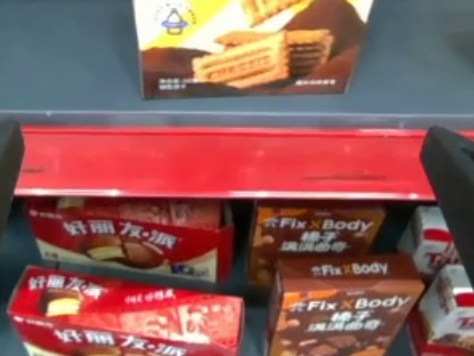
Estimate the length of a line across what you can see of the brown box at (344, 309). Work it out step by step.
True size ≈ 14.0 cm
Edge pixels: (270, 312), (410, 308)
Size in the image = √((410 - 270)² + (312 - 308)²) = 140 px
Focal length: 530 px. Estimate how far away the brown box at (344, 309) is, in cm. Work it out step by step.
Depth = focal length · true size / size in the image = 530 · 14.0 / 140 = 53.0 cm
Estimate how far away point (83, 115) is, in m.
0.294
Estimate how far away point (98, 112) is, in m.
0.293
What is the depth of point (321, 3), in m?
0.258
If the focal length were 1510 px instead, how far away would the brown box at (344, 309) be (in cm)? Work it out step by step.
Depth = focal length · true size / size in the image = 1510 · 14.0 / 140 = 151.0 cm
